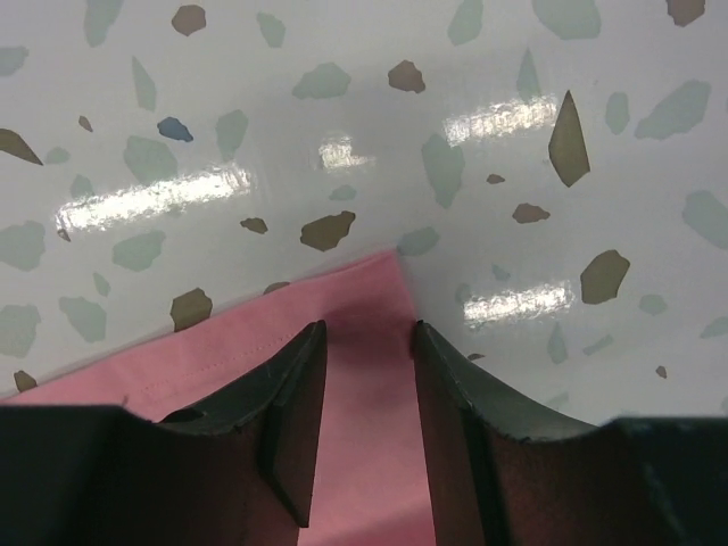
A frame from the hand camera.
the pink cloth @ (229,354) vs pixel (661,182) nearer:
Pixel (661,182).
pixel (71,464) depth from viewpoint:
31 mm.
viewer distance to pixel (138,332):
159 mm.
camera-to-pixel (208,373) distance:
161 mm.
